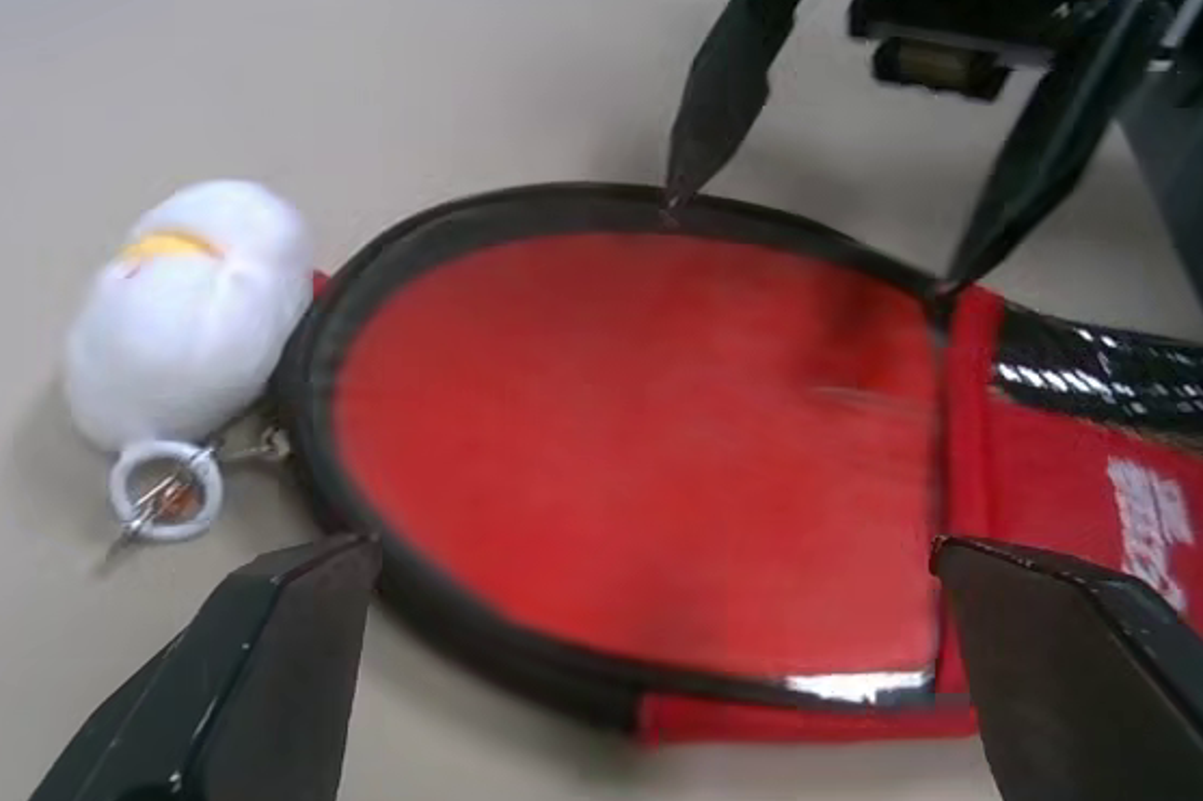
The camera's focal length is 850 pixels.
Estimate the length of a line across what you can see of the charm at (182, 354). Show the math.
Actual size ≈ 8.3 cm
Endpoints: (151, 539), (212, 181)
Apparent size = √((212 − 151)² + (539 − 181)²) = 363 px
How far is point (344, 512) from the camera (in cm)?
17.2
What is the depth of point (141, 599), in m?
0.173
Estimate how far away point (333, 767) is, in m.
0.084
